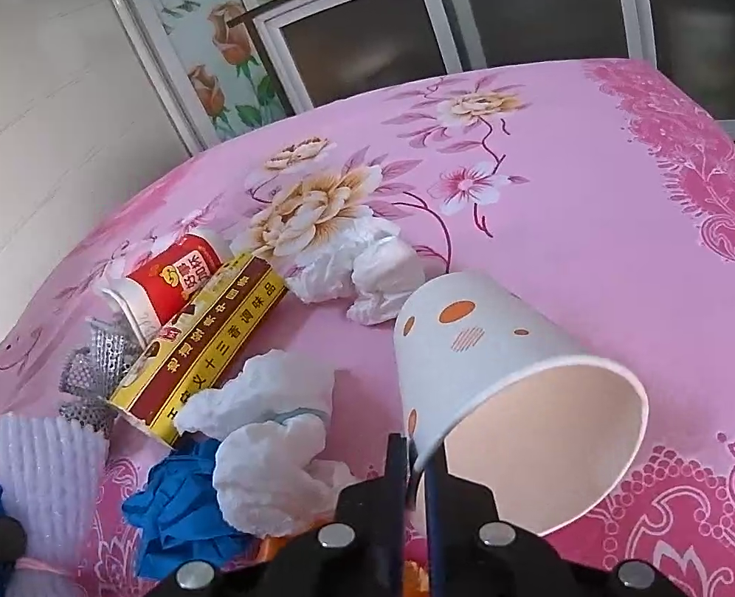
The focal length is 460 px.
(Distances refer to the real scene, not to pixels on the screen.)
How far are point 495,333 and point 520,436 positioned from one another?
0.051 metres

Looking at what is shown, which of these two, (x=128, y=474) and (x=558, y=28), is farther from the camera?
(x=558, y=28)

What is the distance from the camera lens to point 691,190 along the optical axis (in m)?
0.234

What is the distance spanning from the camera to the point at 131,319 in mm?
253

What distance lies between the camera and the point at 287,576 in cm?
6.5

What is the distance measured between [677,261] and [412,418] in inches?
6.88

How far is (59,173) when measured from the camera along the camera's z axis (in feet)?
4.172

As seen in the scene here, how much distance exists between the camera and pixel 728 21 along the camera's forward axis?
2.347 ft

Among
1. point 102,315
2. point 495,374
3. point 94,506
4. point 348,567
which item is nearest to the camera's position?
point 348,567

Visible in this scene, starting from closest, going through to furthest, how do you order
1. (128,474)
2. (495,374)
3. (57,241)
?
(495,374) → (128,474) → (57,241)

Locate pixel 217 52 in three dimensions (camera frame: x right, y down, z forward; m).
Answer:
(-0.724, -1.151, 1.823)

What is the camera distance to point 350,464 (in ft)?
0.614

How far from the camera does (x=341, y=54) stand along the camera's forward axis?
102.7 centimetres

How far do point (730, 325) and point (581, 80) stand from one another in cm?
36.0

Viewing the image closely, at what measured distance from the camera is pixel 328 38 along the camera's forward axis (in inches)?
39.16

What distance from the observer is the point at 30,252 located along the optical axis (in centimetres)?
117.8

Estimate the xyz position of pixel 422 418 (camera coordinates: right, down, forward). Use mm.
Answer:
(14, 32, 116)

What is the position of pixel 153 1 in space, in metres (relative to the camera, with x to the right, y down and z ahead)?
(-0.957, -1.287, 1.493)

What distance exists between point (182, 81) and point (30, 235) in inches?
38.06

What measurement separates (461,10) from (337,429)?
3.376 ft

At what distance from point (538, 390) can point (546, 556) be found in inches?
3.60

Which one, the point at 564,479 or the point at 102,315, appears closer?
the point at 564,479
